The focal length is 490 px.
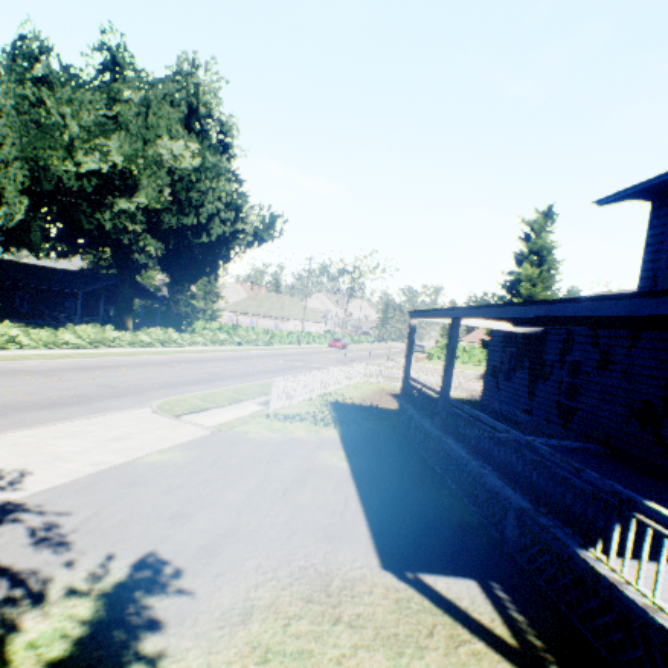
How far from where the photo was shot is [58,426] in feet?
40.3

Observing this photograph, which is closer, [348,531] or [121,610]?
[121,610]

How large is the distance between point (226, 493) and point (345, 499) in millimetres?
2443

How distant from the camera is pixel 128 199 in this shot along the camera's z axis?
31354mm

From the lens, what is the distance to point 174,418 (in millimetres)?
14564

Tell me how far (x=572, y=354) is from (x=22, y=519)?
15.9 metres

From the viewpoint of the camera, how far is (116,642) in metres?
4.87

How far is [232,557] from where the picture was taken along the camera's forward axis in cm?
697

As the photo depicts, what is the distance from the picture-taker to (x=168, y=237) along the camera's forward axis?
34.9 metres

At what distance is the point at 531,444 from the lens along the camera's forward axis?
8363 mm

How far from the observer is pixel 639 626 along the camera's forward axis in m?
5.46

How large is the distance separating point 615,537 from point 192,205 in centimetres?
3447

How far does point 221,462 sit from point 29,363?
15584 mm

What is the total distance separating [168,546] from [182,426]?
7238mm

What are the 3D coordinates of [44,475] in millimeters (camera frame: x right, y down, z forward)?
(-5519, 2705, 8959)

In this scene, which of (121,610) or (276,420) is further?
(276,420)

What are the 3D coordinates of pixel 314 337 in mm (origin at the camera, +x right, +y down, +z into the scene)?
(-2970, 742, 71773)

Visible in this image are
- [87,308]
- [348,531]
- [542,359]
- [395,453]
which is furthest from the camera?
[87,308]

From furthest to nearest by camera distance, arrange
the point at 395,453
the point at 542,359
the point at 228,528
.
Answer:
the point at 542,359 → the point at 395,453 → the point at 228,528

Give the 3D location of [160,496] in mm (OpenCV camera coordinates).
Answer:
(-3224, 3029, 8802)

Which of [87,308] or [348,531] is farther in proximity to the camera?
[87,308]

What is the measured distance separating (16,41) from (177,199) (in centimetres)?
1528

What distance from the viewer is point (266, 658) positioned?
499 centimetres
